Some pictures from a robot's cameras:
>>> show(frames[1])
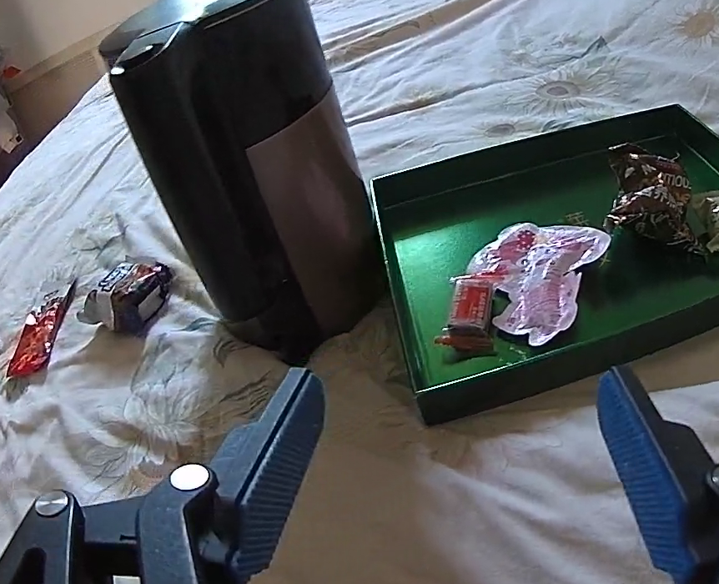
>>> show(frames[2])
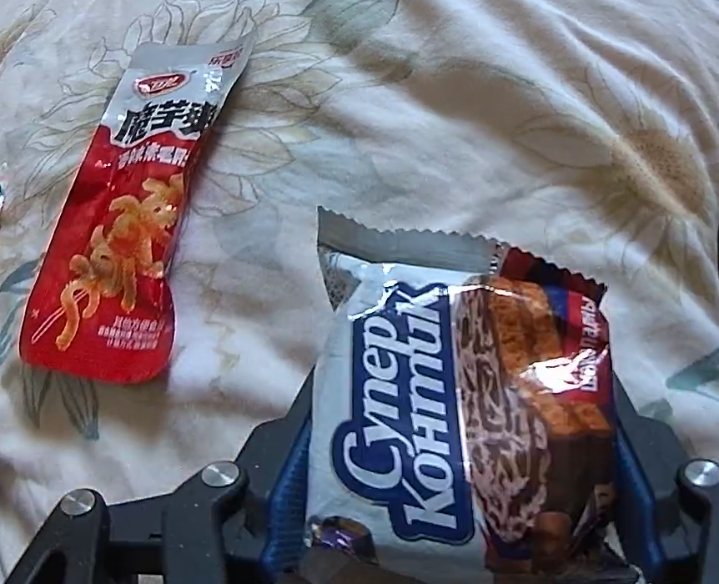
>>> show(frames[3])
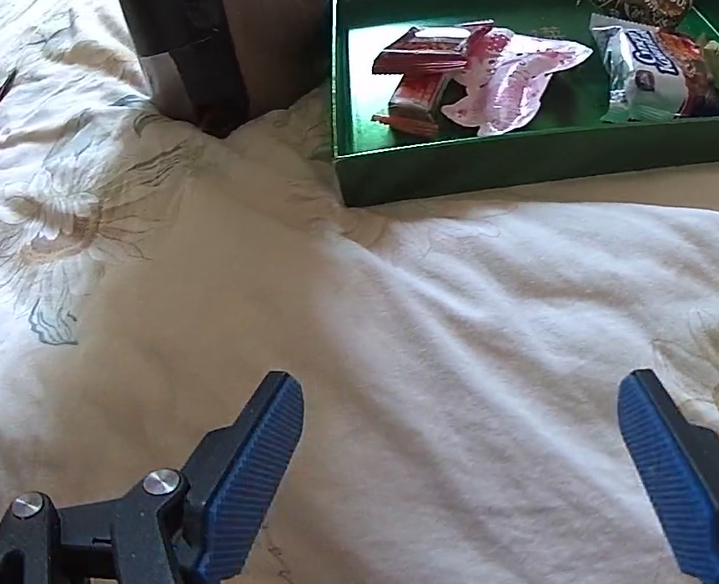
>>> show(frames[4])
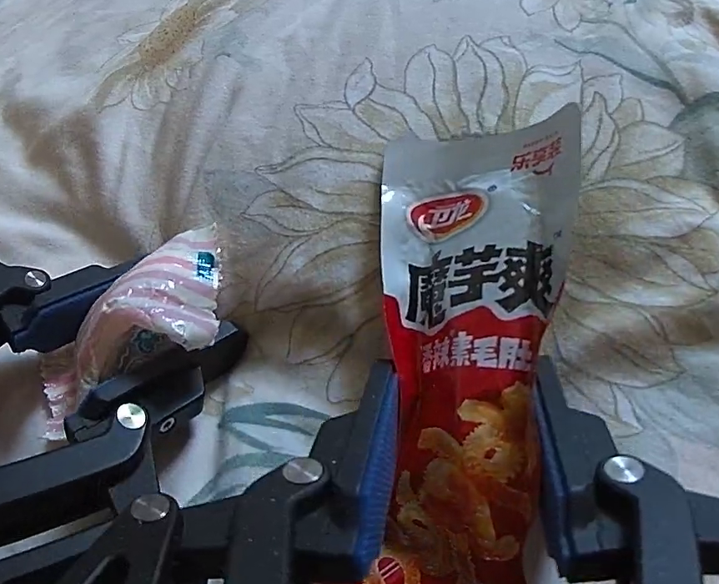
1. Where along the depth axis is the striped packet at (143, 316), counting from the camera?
Estimated at 0.116 meters.
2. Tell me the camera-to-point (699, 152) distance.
0.129 meters from the camera.
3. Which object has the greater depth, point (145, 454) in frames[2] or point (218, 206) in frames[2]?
Point (218, 206) in frames[2] is further.
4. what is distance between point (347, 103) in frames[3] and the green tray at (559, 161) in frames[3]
About 0.129 meters.
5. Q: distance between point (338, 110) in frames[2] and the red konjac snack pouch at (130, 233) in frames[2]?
Looks like 0.083 meters.
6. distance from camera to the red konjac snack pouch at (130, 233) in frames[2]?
Maybe 0.157 meters.
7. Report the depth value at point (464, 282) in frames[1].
Around 0.337 meters.
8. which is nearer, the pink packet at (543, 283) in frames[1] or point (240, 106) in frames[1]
Point (240, 106) in frames[1], it seems.
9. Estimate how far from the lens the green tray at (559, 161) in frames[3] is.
That's 0.232 meters.
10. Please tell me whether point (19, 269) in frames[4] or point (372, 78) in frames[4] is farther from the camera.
Point (372, 78) in frames[4] is the farther one.
